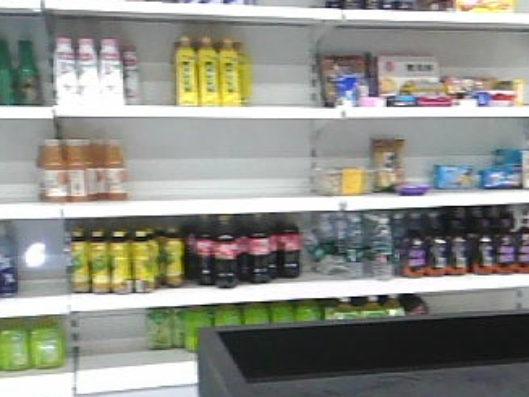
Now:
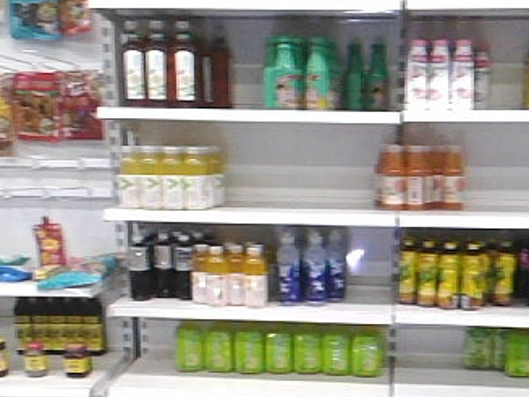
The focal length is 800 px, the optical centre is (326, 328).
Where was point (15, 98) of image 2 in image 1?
out of view
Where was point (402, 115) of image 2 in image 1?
[54, 110]
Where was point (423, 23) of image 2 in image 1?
[65, 22]
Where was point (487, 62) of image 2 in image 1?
[135, 61]
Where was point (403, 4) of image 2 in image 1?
[42, 3]
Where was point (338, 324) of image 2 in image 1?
[12, 319]
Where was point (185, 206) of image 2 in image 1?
out of view
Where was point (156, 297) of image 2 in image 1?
out of view
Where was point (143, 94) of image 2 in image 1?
out of view
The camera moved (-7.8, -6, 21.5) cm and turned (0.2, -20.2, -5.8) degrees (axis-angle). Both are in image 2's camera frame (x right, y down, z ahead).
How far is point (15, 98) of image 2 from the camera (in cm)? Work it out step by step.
In image 1: out of view, so can't triangulate
Depth ≈ 259.2 cm
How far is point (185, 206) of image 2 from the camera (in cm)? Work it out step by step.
In image 1: out of view, so can't triangulate
Depth ≈ 238.2 cm
